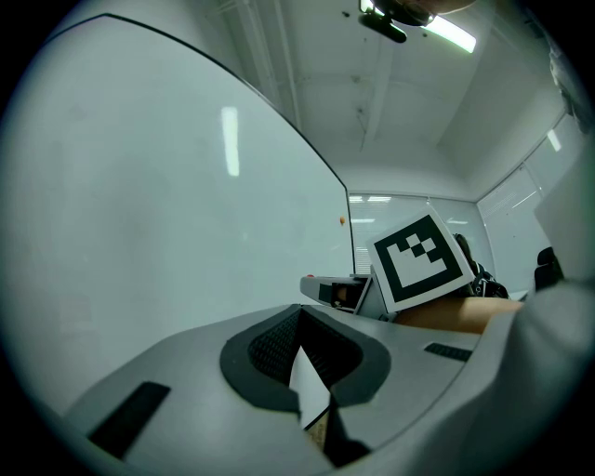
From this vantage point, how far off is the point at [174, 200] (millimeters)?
132 mm
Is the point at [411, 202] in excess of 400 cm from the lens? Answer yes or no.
no
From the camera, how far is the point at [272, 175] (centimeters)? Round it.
28 cm
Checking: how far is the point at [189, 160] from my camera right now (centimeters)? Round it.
15 cm
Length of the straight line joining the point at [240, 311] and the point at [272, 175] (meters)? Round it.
0.26 m
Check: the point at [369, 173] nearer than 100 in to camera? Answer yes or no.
yes
